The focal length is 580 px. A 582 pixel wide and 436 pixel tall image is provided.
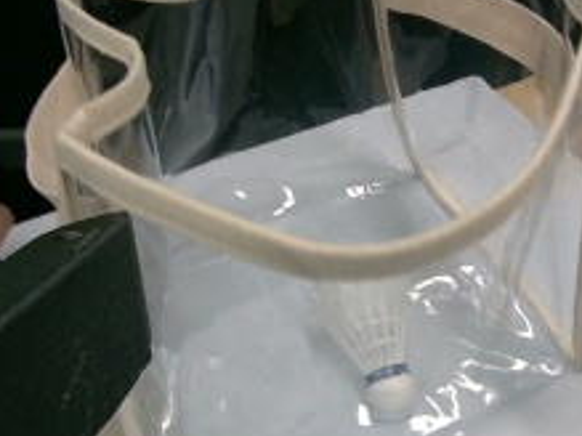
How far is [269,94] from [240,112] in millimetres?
25

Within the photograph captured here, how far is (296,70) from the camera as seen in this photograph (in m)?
0.413

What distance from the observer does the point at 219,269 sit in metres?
0.422

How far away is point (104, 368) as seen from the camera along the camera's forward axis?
8.3 cm

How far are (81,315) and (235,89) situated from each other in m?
0.332

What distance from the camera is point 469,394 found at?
306 mm

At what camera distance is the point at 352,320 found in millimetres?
362

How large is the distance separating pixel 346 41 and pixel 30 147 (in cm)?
21.5

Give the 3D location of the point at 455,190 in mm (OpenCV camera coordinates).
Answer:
(125, -21, 425)

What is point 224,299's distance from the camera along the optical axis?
1.312 ft

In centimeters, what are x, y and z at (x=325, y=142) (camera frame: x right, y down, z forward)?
(3.1, -6.3, 48.7)

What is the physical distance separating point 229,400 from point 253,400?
0.56 inches

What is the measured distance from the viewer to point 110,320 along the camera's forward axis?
84 millimetres

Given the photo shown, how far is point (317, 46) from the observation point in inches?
15.81

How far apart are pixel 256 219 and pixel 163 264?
7.4cm

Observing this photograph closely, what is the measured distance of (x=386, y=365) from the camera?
1.086ft

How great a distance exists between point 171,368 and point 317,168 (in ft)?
0.618

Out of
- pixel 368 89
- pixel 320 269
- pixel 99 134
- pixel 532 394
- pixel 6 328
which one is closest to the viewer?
pixel 6 328

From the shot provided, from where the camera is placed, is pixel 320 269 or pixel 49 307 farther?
pixel 320 269

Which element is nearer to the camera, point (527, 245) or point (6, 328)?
point (6, 328)

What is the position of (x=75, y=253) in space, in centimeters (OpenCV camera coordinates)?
(-2.7, 0.5, 7.9)

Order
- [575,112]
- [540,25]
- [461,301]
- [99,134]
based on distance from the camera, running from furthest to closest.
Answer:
[461,301] > [540,25] > [99,134] > [575,112]

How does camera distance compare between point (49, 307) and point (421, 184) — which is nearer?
point (49, 307)
